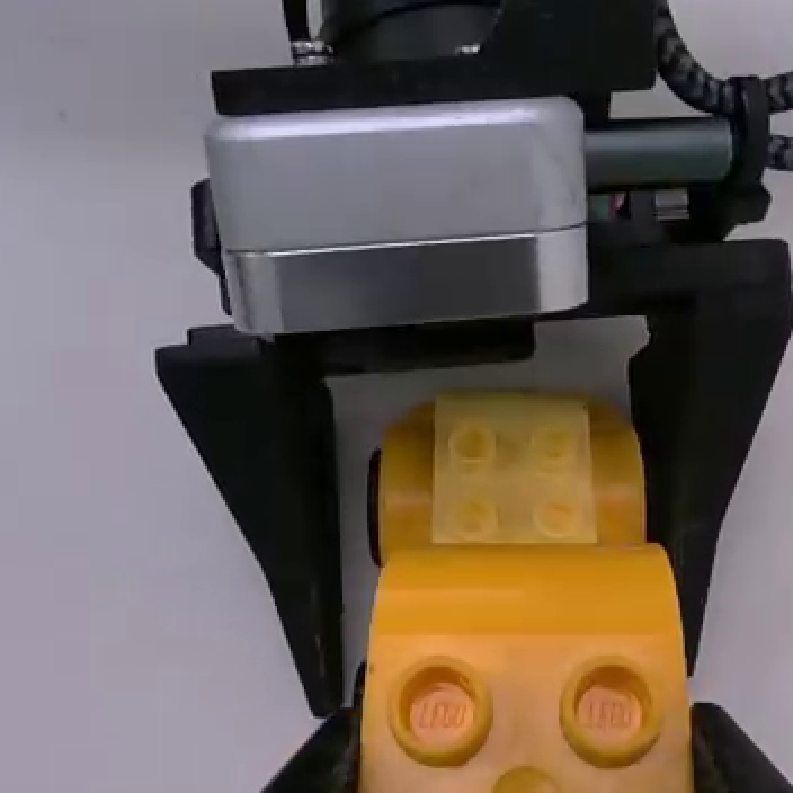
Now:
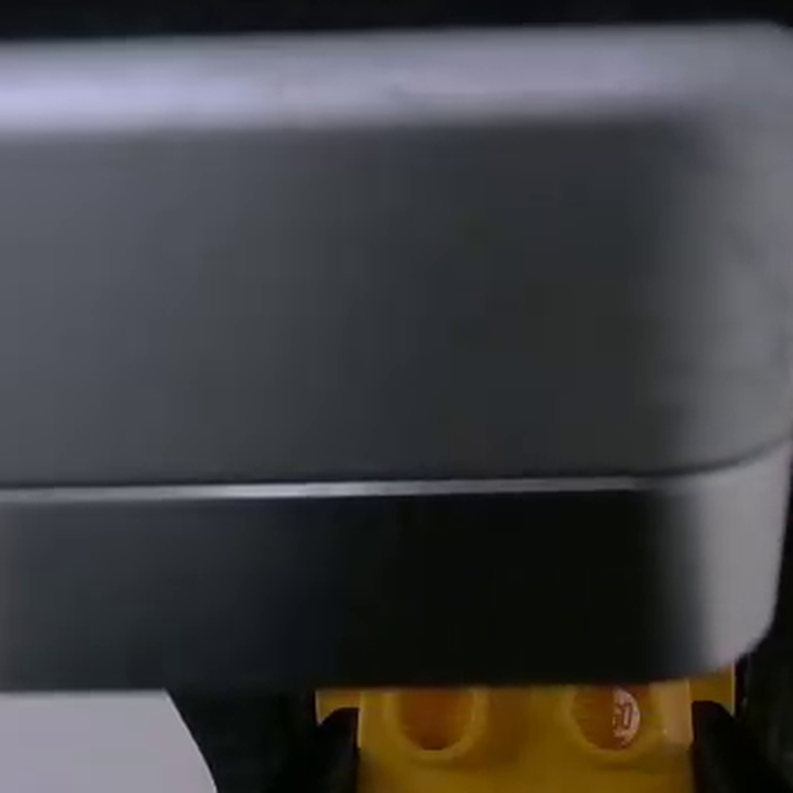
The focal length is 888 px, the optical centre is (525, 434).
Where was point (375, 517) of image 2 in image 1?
on the gripper
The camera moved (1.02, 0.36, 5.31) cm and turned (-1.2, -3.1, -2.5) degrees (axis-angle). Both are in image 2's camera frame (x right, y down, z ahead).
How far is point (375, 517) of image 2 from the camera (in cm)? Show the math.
Match in image 1: it moves with the camera, so can't triangulate
Depth by eye ≈ 4.1 cm
